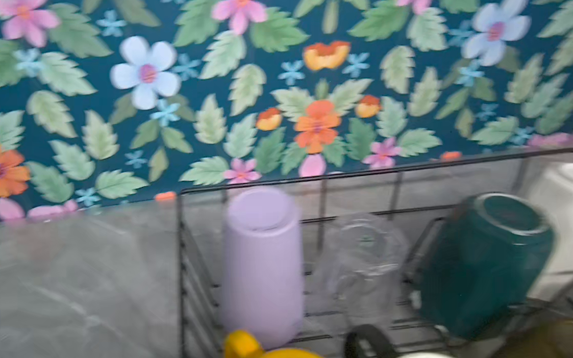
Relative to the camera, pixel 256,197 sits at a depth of 28.9 centimeters.
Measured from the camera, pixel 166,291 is 38.3 centimeters away.
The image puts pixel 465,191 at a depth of 58.4 centimeters.
